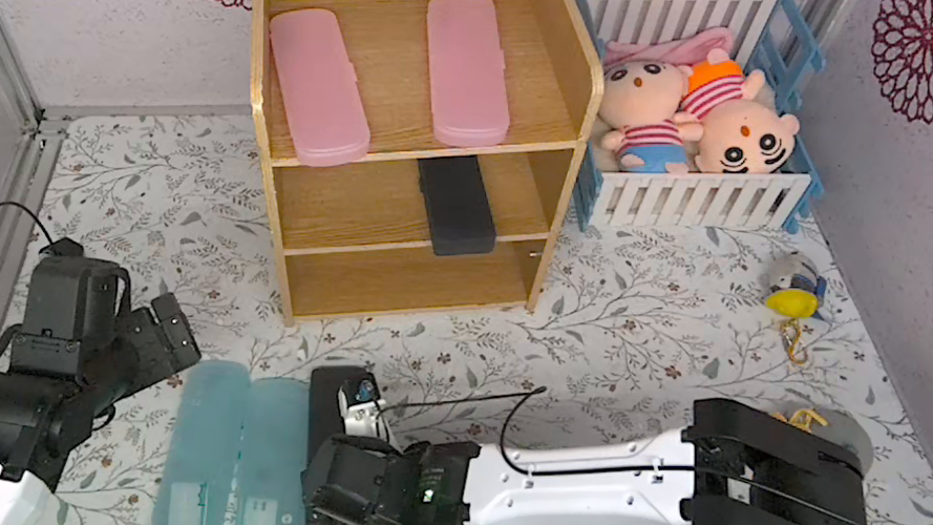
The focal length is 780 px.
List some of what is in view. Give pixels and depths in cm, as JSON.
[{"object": "blue white toy crib", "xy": [711, 109], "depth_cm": 106.5}, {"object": "orange hat plush doll", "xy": [728, 125], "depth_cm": 104.4}, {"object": "pink striped plush doll", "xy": [642, 81], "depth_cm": 104.9}, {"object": "yellow grey keychain toy", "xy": [797, 299], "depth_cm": 97.0}]
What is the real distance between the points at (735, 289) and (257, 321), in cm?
62.8
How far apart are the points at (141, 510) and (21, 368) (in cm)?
37.9
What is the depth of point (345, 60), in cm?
81.8
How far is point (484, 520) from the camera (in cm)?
56.3
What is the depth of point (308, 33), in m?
0.852
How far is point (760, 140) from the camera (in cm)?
101.7
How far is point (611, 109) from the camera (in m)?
1.068
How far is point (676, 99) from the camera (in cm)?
106.5
